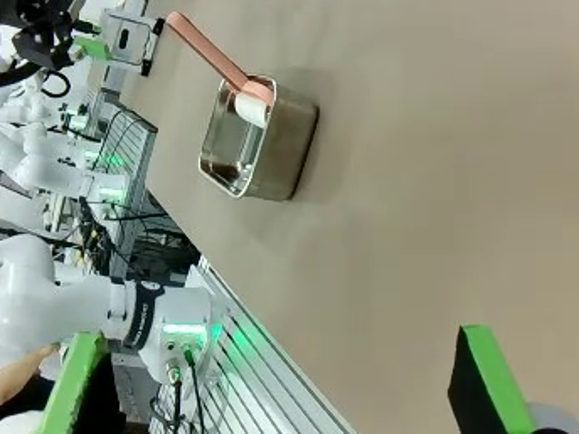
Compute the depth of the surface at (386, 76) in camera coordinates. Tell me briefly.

Measured from the camera, the surface at (386, 76) is 51.9 centimetres away.

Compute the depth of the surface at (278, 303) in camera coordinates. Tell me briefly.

Measured from the camera, the surface at (278, 303) is 60.6 centimetres away.

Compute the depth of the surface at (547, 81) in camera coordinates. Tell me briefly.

Measured from the camera, the surface at (547, 81) is 35.3 centimetres away.

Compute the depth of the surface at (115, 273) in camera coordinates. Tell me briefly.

Measured from the camera, the surface at (115, 273) is 217.6 centimetres away.

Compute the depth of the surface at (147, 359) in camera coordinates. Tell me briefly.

Measured from the camera, the surface at (147, 359) is 109.6 centimetres away.

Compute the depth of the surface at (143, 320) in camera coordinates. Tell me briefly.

Measured from the camera, the surface at (143, 320) is 106.5 centimetres away.

